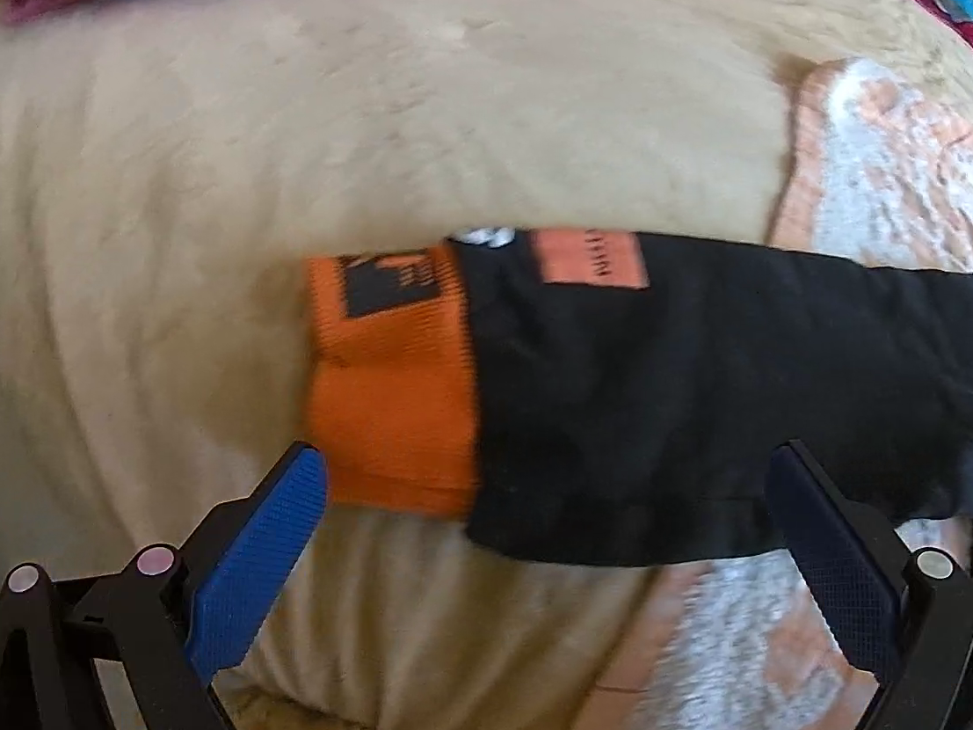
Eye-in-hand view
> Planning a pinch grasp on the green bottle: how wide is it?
No green bottle in view, so I can't say.
> How wide is the orange cuff from the gripper's point of view?
Best guess: 48 millimetres.
